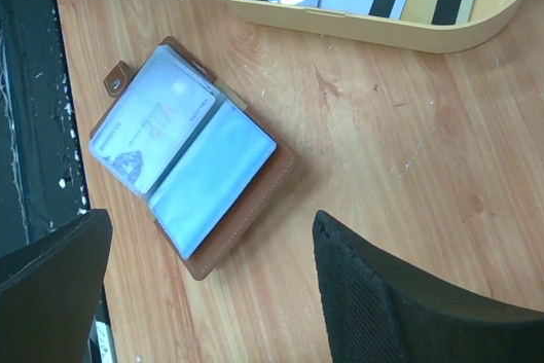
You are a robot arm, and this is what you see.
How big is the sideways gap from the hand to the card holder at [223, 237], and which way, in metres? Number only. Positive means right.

0.005

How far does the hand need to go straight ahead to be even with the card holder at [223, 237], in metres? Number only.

0.062

